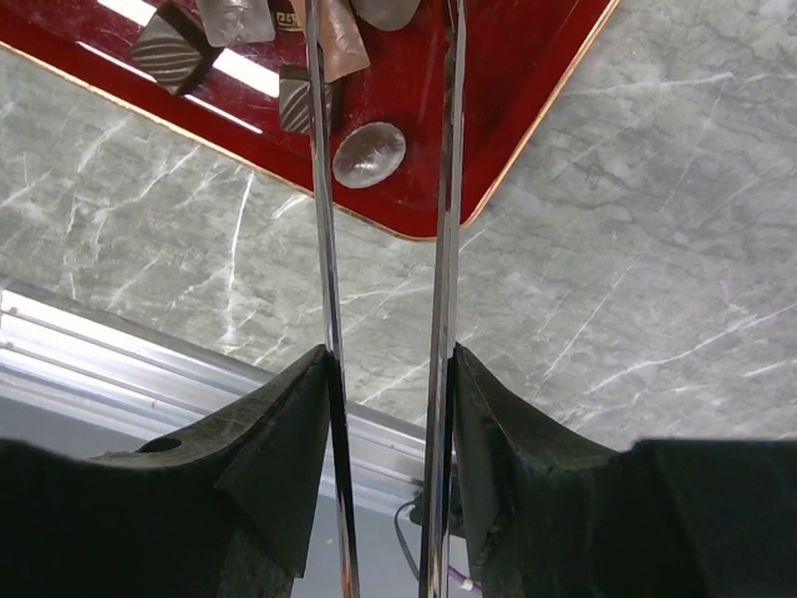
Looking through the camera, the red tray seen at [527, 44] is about 210 millimeters away.
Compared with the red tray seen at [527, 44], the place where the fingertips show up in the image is lower.
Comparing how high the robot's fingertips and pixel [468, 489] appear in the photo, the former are higher.
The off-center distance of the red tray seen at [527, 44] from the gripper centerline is 56 millimeters to the right.
